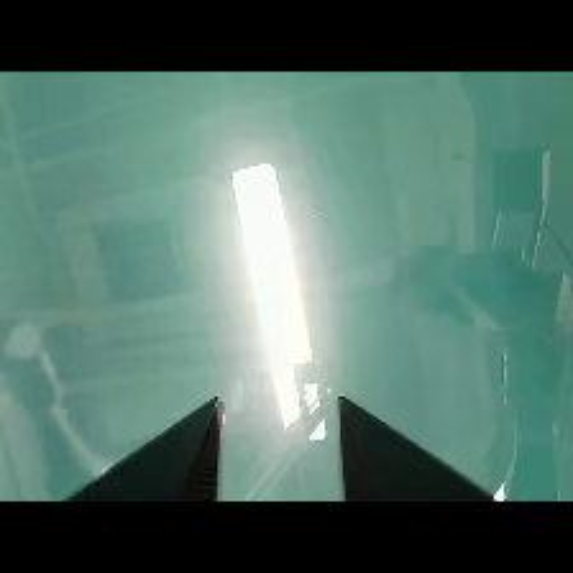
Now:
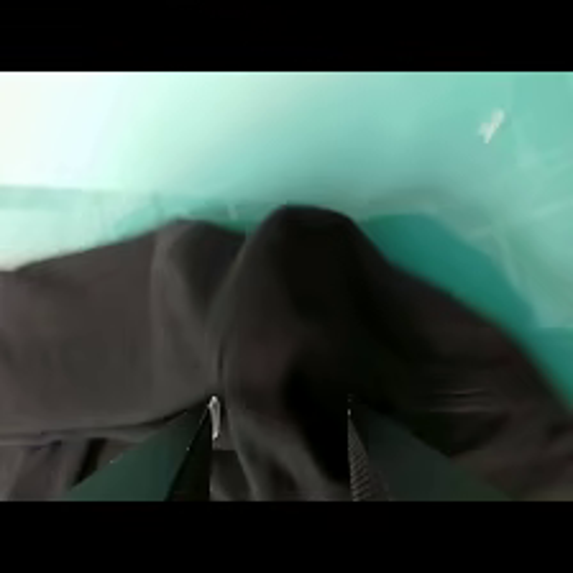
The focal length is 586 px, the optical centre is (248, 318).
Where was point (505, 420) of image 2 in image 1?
out of view
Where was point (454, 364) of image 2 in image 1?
out of view
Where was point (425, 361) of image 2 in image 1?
out of view
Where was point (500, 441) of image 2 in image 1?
out of view
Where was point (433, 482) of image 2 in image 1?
on the gripper
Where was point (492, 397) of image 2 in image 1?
out of view
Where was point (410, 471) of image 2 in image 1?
on the gripper
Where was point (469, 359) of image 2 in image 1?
out of view
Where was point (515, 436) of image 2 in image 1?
out of view
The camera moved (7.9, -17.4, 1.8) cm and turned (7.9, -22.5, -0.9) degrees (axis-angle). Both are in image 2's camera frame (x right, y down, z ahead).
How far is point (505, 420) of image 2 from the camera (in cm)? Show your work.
Match in image 1: out of view, so can't triangulate
Estimated depth ≈ 18.3 cm
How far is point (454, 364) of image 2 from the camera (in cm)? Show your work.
Match in image 1: out of view, so can't triangulate
Estimated depth ≈ 18.7 cm
